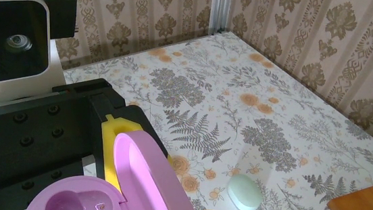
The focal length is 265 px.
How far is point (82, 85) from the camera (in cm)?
16.2
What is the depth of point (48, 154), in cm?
15.1
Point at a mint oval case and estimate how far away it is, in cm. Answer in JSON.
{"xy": [244, 192], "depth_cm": 39.7}
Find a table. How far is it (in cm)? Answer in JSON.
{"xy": [238, 84], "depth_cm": 62.3}
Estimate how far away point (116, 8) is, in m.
0.670
